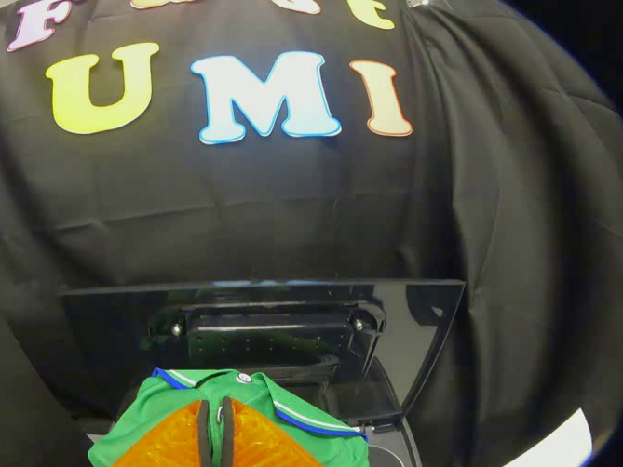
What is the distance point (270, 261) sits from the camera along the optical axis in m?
0.83

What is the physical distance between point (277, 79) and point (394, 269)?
736 millimetres

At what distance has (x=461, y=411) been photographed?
2.392ft

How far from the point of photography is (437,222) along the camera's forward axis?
925 millimetres

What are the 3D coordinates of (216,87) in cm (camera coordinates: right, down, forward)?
(-21.2, -45.5, 70.0)

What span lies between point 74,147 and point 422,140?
40.22 inches

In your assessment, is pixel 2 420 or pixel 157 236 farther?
pixel 157 236

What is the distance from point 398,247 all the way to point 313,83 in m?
0.61

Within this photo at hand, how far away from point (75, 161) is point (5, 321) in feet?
2.04

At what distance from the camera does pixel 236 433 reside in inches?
3.27

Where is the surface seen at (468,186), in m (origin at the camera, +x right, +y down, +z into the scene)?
(0.477, -0.175, 0.812)

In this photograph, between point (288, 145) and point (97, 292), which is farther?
point (288, 145)

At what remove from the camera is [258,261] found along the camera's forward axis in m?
0.82

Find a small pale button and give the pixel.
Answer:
(244, 379)

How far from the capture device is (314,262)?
0.87 meters

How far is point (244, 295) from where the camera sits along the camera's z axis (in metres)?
0.23

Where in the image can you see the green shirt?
(141,417)

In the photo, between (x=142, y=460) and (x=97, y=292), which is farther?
(x=97, y=292)

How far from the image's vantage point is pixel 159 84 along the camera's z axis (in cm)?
66.0
